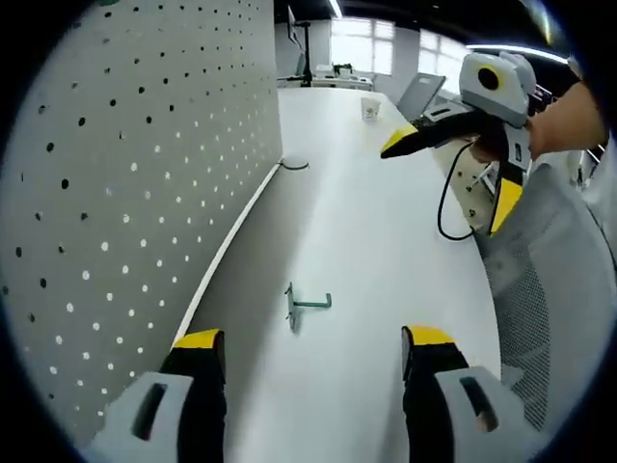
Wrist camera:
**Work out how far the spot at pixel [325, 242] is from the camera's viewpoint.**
About 25.0 cm.

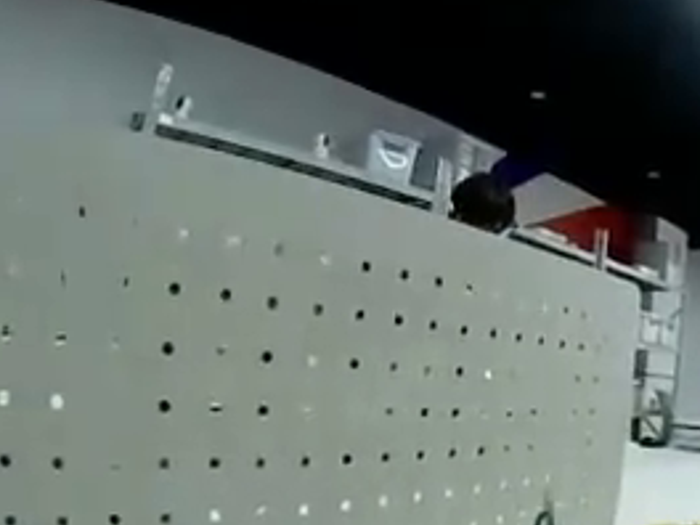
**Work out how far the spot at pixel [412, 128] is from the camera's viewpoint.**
About 348.0 cm.

